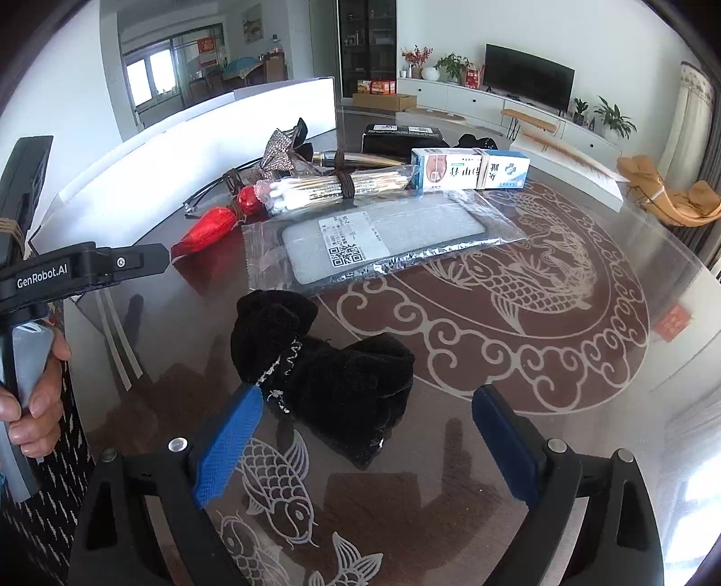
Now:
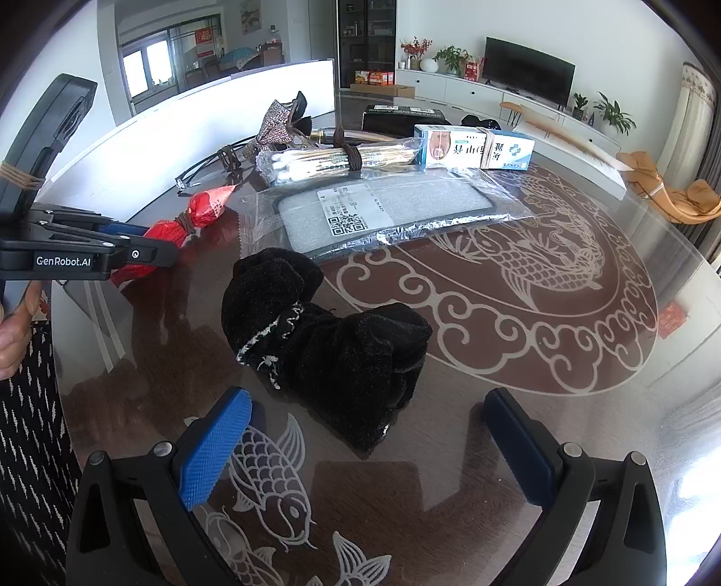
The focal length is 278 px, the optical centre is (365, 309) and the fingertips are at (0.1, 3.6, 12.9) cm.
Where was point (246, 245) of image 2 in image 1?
[253, 275]
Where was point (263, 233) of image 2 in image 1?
[269, 263]
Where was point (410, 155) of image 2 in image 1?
[403, 181]
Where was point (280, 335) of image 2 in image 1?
[282, 372]
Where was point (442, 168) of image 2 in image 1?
[438, 191]
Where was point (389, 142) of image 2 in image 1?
[383, 167]
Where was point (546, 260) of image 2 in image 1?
[536, 282]
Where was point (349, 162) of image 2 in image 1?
[342, 191]
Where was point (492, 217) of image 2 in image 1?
[484, 242]
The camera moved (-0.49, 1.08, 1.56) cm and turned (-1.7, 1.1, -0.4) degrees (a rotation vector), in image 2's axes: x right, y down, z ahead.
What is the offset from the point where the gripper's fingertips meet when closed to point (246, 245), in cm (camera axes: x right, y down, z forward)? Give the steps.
In image 1: (253, 275)
Lens distortion: too large to triangulate
Depth ≈ 16.0 cm
Right of the camera ≈ -7.5 cm
Down from the camera ≈ -4.1 cm
From the fingertips = (right, down, depth) - fingertips = (-7.5, -4.1, 16.0) - (0.1, 3.6, 12.9) = (-7.6, -7.7, 3.1) cm
Between the fingers? no
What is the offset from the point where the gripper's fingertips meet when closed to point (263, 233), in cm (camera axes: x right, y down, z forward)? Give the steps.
In image 1: (269, 263)
Lens distortion: too large to triangulate
Depth ≈ 16.6 cm
Right of the camera ≈ -6.6 cm
Down from the camera ≈ -4.9 cm
From the fingertips = (right, down, depth) - fingertips = (-6.6, -4.9, 16.6) - (0.1, 3.6, 12.9) = (-6.7, -8.5, 3.7) cm
Between the fingers? no
